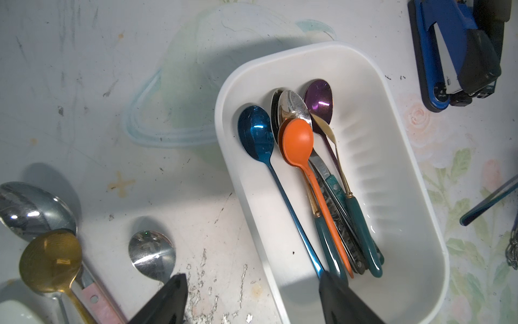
[request] Looking at this frame, should the TCP go left to align with the orange spoon at column 295, row 138? Write 1 for yes and 0 for no.
[reply] 0
[request] Say whether the arm needs to shift left or right to align with the silver spoon at column 152, row 252. Reply in plain English.
[reply] For alignment with the silver spoon at column 152, row 252, the direction of travel is left.
[request] Estimate the vertical offset, in the gripper's frame, from the end-effector axis to the orange spoon at column 295, row 138. Reply in plain English.
[reply] According to the wrist camera, the orange spoon at column 295, row 138 sits relative to the claw's center line at 0.032m up.
[request] how far forward must the claw go to be level with the silver spoon at column 152, row 252
Reply in plain English.
[reply] Along the gripper's pointing direction, the silver spoon at column 152, row 252 lies ahead of the fingertips by 0.051m.
[request] the depth at the orange spoon at column 295, row 138? Reply in plain English.
[reply] The depth of the orange spoon at column 295, row 138 is 0.185m.
